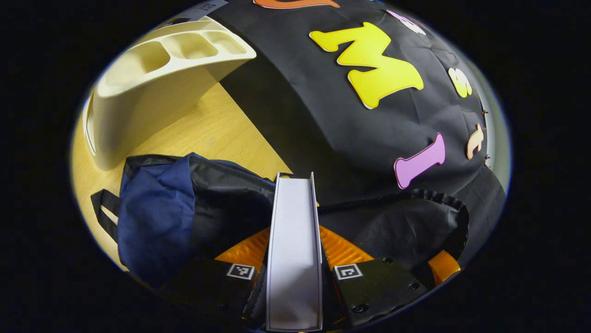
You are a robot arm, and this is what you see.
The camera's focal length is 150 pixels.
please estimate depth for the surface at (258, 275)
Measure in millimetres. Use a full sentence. The distance from the camera to the surface at (258, 275) comes out to 64 millimetres.
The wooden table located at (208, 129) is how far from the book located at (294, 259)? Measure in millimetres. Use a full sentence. A string stretched from the book located at (294, 259) to the wooden table located at (208, 129) would measure 300 millimetres.
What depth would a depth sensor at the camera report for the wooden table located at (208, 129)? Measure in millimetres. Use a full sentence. The wooden table located at (208, 129) appears at a camera distance of 258 millimetres.
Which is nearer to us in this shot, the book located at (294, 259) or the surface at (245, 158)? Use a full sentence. In this photo, of the book located at (294, 259) and the surface at (245, 158), the one closer to the camera is the book located at (294, 259).
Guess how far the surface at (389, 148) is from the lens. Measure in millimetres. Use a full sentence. The surface at (389, 148) lies at roughly 409 millimetres from the camera.
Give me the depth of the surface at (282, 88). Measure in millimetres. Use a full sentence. The depth at the surface at (282, 88) is 353 millimetres.
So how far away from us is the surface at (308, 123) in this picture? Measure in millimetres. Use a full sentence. The z-distance from the camera to the surface at (308, 123) is 410 millimetres.
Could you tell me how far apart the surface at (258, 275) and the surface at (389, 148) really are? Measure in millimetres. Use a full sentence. In the real scene, the surface at (258, 275) and the surface at (389, 148) are separated by 506 millimetres, point to point.
